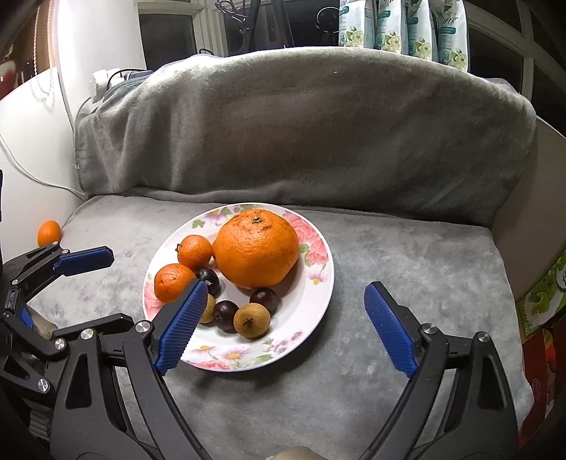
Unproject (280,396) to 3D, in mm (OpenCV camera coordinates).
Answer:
(-3, 126, 122)

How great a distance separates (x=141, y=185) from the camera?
0.36 meters

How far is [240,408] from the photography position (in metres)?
0.12

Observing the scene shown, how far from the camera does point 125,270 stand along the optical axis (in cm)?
22.5

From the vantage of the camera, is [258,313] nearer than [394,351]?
No

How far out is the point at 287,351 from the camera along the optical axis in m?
0.12

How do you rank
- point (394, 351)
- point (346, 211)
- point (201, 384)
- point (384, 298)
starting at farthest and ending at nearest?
1. point (346, 211)
2. point (201, 384)
3. point (384, 298)
4. point (394, 351)

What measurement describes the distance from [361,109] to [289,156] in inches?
3.92

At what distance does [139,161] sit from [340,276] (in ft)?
1.15

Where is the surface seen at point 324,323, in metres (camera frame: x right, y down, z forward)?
(0.033, 0.083, 0.166)

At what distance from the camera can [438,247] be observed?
7.97 inches

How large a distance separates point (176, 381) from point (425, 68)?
36.2 centimetres

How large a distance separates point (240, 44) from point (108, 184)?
90.5cm

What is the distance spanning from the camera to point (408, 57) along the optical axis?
0.459ft

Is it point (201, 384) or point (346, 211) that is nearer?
point (201, 384)

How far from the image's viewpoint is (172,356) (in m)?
0.06

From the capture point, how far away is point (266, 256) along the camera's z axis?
0.16 metres
